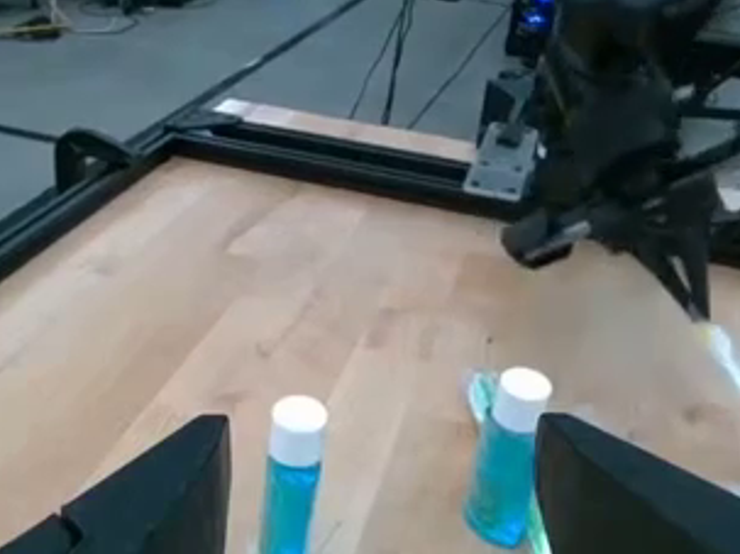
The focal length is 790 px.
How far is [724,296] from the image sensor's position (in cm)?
62.5

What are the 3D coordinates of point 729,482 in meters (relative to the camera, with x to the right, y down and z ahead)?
(0.195, 0.112, 0.442)

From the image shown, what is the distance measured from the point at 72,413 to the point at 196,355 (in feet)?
0.285

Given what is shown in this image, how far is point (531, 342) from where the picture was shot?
0.542 m

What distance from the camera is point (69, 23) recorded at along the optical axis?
4.230 metres

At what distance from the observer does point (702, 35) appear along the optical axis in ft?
3.825

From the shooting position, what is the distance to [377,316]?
0.549 metres

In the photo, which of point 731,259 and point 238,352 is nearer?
point 238,352

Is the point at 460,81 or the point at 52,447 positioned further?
the point at 460,81

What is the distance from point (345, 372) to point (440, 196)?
266 mm

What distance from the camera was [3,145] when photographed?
2.798 meters

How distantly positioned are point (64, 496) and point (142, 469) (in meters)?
0.331

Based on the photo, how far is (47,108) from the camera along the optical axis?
10.236ft

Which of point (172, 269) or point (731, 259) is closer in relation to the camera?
point (172, 269)

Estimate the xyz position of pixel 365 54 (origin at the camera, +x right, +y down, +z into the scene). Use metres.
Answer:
(-0.036, -1.156, 4.177)

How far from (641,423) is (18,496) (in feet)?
1.147

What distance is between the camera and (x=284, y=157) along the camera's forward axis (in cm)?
73.8

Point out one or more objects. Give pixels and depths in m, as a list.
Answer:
- tubes (294, 494): 0.324 m
